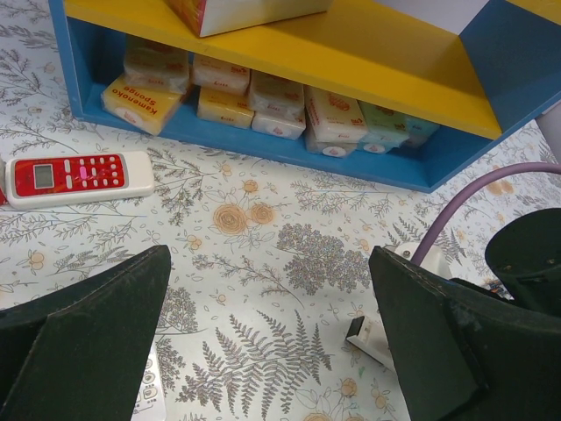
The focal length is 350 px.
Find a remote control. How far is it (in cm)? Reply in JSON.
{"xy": [81, 179], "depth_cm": 34.4}
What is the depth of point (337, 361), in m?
0.363
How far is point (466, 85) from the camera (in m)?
0.450
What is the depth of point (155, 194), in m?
0.383
